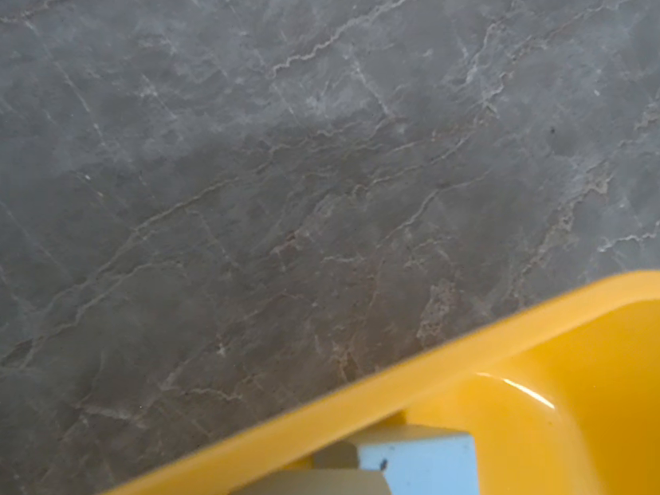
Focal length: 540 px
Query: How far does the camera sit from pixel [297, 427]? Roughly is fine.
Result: About 8 centimeters.
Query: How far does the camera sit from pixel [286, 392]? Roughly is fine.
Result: About 14 centimeters.
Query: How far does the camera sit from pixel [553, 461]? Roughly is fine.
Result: About 17 centimeters.
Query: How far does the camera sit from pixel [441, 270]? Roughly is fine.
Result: About 17 centimeters.
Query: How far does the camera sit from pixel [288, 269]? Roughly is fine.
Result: About 15 centimeters.
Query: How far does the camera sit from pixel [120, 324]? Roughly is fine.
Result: About 13 centimeters.
